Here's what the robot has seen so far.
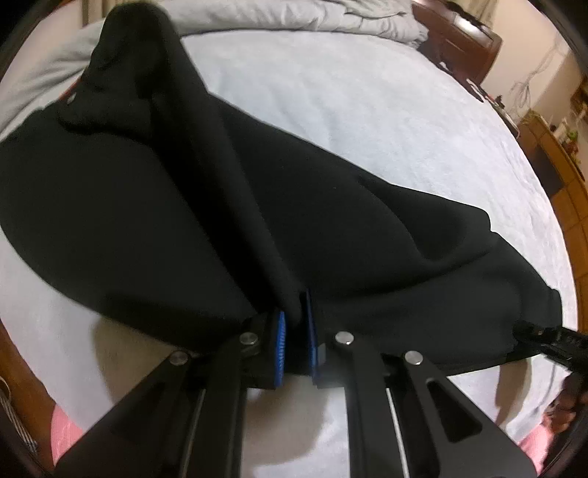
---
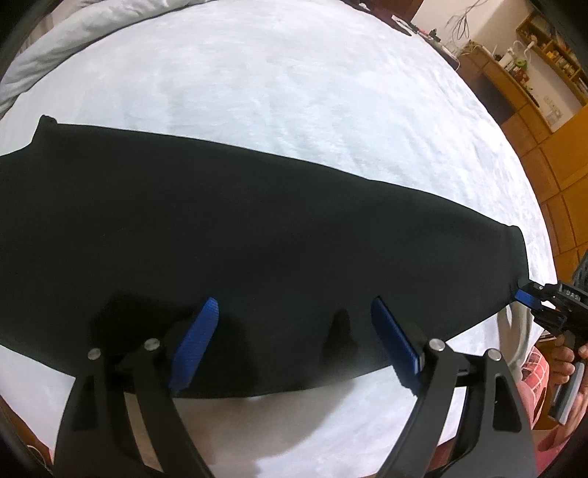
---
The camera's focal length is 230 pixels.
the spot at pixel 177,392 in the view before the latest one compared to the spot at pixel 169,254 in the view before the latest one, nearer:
the spot at pixel 177,392 in the view before the latest one
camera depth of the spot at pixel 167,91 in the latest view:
18.0 cm
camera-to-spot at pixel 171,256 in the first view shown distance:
13.9 cm
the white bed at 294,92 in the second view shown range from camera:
22.1 cm
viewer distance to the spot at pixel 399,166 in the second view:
20.8 cm
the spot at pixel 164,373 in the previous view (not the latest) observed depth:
6.2 cm
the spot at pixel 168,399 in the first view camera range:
5.1 cm
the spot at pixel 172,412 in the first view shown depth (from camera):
4.7 cm
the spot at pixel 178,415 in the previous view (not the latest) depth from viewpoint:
4.9 cm
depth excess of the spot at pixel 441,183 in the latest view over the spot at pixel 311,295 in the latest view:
8.7 cm
